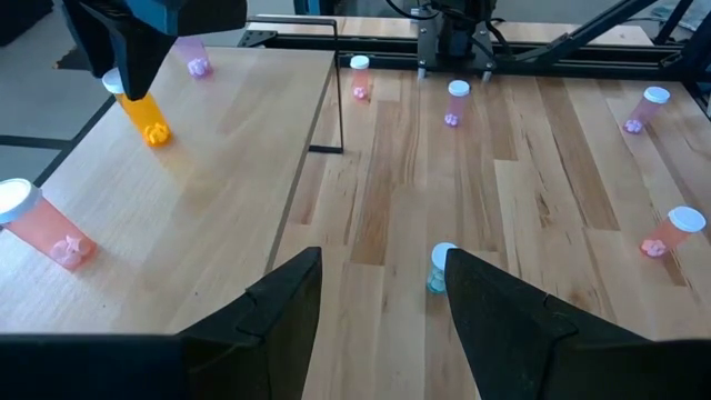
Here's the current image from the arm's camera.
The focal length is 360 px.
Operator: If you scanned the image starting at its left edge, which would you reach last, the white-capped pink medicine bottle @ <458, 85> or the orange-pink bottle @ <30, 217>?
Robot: the white-capped pink medicine bottle
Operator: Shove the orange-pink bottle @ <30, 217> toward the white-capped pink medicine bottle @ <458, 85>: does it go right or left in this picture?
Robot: right
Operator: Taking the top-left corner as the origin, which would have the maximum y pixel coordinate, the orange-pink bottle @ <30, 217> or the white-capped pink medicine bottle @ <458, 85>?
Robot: the orange-pink bottle
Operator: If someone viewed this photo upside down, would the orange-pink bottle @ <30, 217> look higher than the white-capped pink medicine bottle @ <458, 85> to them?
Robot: yes
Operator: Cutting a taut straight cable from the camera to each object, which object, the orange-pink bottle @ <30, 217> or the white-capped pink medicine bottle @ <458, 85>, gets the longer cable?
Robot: the white-capped pink medicine bottle
